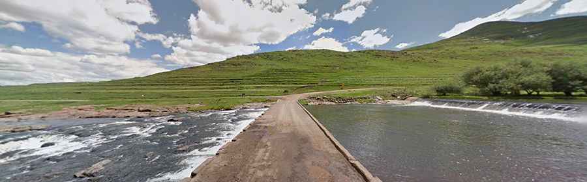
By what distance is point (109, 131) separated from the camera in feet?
76.1

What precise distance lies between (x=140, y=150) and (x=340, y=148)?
1526cm

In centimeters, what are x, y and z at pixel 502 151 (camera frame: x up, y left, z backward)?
(-400, -1372, -1344)

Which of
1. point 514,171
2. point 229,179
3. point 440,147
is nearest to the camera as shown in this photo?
point 229,179

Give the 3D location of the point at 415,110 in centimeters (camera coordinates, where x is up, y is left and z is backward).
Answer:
(-339, -2146, -3612)

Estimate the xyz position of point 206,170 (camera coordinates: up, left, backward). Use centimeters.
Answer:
(-369, 403, -947)

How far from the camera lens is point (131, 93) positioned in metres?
71.4

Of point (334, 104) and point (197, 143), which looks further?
point (334, 104)

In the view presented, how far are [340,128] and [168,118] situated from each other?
26.1 metres

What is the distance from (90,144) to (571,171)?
107 feet

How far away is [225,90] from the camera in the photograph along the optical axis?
7806cm

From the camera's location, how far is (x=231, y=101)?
50.5 m

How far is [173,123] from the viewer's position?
27281 mm

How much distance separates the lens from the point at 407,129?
20516 mm

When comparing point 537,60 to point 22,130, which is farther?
point 537,60

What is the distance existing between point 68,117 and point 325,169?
46926 mm

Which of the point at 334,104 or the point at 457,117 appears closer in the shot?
the point at 457,117

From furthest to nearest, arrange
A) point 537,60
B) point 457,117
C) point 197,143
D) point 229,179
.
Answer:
point 537,60 → point 457,117 → point 197,143 → point 229,179

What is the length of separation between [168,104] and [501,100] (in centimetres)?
6732

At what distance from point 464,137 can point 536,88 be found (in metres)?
35.2

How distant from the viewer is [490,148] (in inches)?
560

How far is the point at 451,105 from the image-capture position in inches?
1620

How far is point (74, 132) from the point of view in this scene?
23.2 m
